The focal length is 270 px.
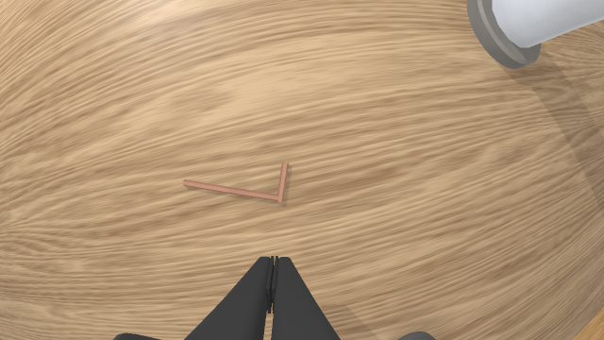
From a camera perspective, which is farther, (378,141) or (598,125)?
(598,125)

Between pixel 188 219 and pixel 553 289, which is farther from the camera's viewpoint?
pixel 553 289

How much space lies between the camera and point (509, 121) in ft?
0.64

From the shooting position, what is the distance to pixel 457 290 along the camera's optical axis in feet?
0.65

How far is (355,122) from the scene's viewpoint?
186mm

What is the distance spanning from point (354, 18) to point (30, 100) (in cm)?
31.0

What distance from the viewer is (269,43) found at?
0.18 metres

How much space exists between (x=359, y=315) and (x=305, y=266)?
0.211 feet

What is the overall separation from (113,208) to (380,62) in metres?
0.23

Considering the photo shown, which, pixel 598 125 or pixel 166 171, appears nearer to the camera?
pixel 166 171

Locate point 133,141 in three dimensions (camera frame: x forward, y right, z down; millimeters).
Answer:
(176, -126, -22)

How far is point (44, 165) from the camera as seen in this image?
6.69 inches

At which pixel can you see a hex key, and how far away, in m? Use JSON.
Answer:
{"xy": [245, 192], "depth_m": 0.179}

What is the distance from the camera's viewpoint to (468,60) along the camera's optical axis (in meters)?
0.19

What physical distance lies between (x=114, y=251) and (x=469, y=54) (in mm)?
341

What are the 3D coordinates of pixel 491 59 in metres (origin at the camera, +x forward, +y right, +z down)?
(0.191, 0.172, -0.100)

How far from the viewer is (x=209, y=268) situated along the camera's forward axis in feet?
0.60

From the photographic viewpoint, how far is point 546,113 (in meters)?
0.20
